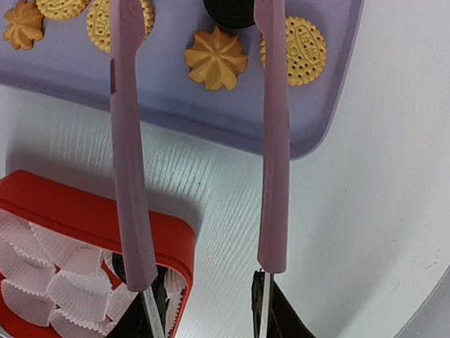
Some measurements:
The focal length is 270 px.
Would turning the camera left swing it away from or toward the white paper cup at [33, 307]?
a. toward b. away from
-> a
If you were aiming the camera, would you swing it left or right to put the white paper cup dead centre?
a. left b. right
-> a
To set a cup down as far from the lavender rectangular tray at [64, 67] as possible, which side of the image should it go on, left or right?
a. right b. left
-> a
